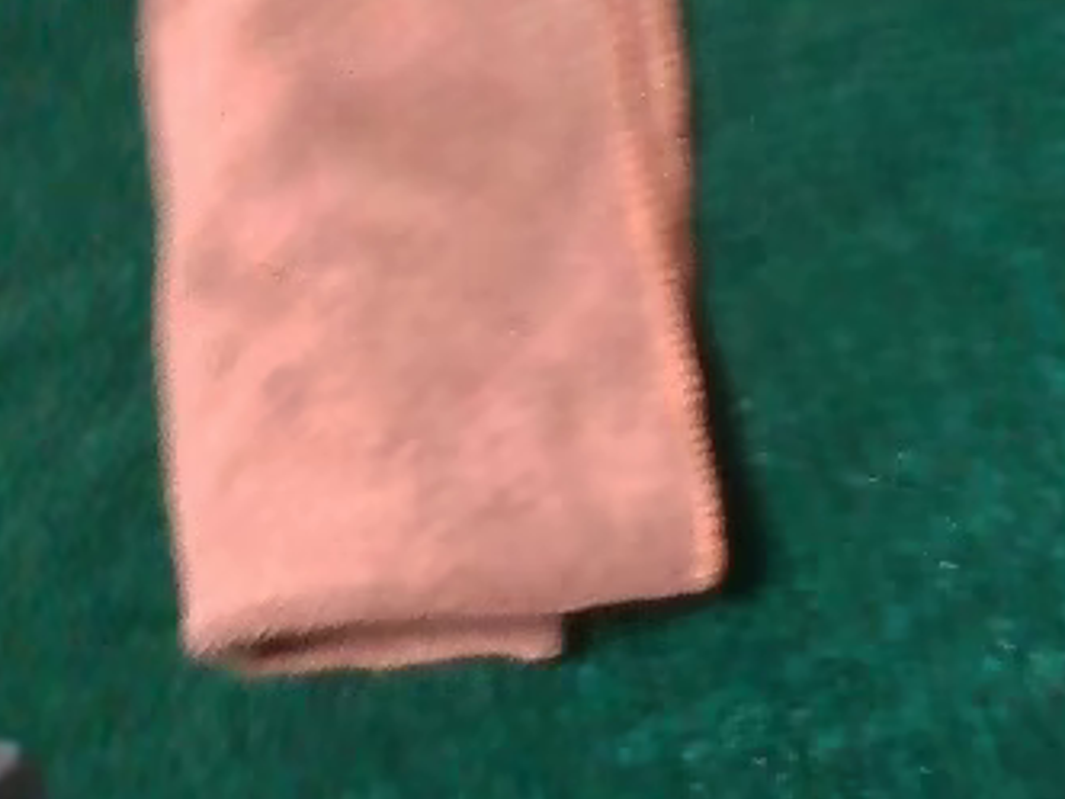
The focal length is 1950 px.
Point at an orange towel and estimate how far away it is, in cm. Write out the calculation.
Position in the image: (415, 197)
Edge pixels: (150, 175), (689, 150)
Apparent span = √((689 − 150)² + (175 − 150)²) = 540 px
Real span ≈ 10.0 cm
Distance from the camera = focal length × real span ÷ apparent span = 1950 × 10.0 ÷ 540 = 36.1 cm
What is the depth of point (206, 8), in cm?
35.7
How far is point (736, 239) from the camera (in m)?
0.383
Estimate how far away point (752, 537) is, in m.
0.376
